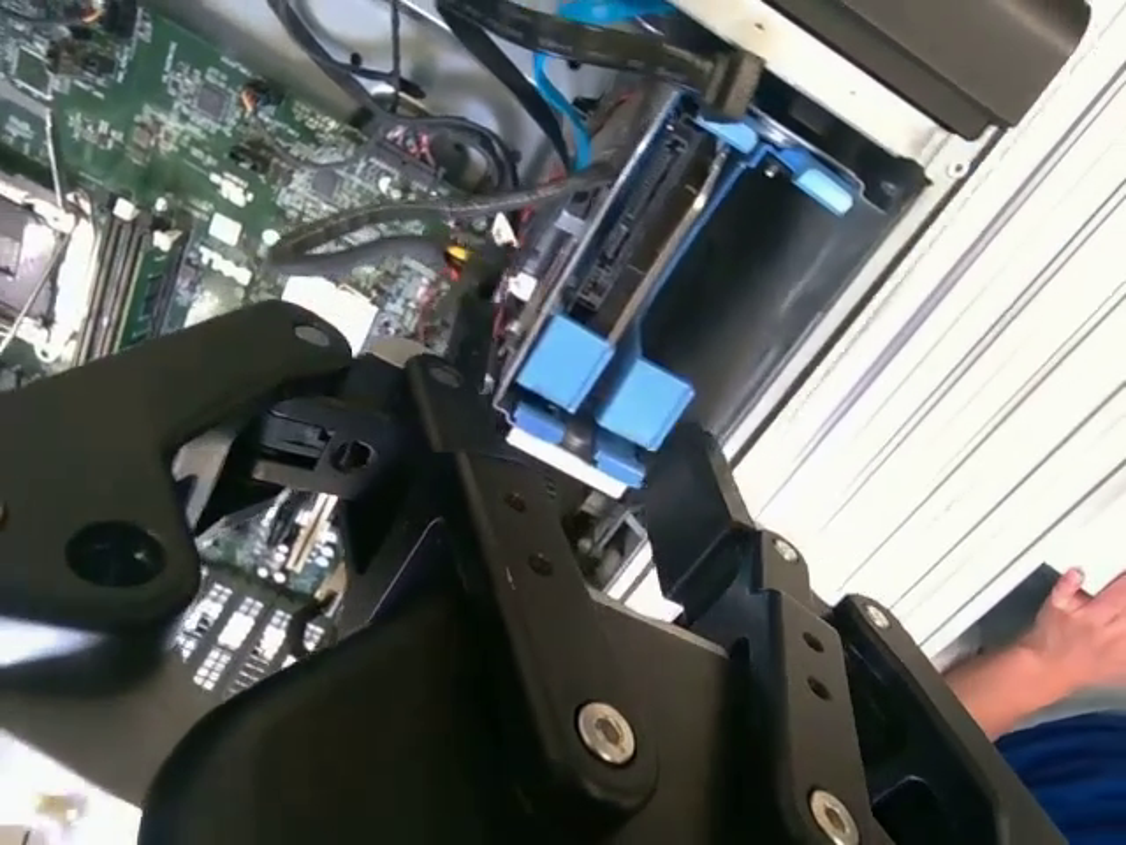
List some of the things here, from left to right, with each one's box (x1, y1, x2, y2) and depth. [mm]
green circuit board: [0, 9, 449, 349], 323 mm
green circuit board: [201, 502, 343, 597], 422 mm
black cable: [248, 111, 378, 173], 321 mm
black cable: [266, 162, 616, 273], 176 mm
black cable: [267, 0, 519, 190], 321 mm
black cable: [436, 0, 762, 120], 155 mm

